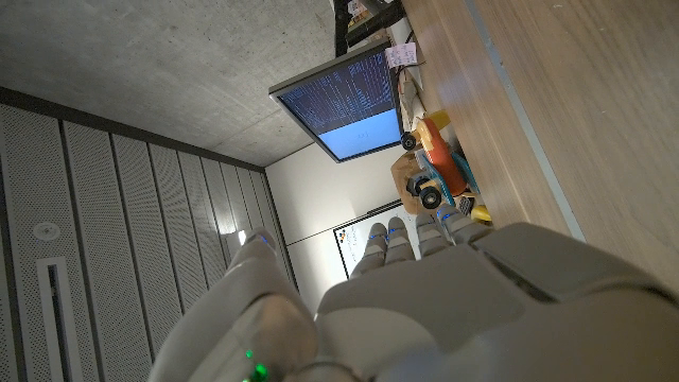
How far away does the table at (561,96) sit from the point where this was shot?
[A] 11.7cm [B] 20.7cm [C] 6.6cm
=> [B] 20.7cm
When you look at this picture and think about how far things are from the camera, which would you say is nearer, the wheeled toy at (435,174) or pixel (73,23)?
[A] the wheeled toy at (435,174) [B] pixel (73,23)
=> [A] the wheeled toy at (435,174)
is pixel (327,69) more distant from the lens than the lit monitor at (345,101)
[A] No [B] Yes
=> [A] No
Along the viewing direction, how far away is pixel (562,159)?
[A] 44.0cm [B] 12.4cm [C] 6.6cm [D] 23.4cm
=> [D] 23.4cm
